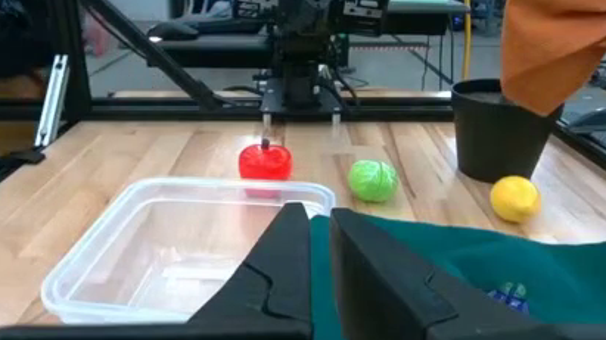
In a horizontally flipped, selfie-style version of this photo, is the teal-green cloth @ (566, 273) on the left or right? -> Left.
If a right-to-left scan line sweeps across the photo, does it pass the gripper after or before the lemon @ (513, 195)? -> After.
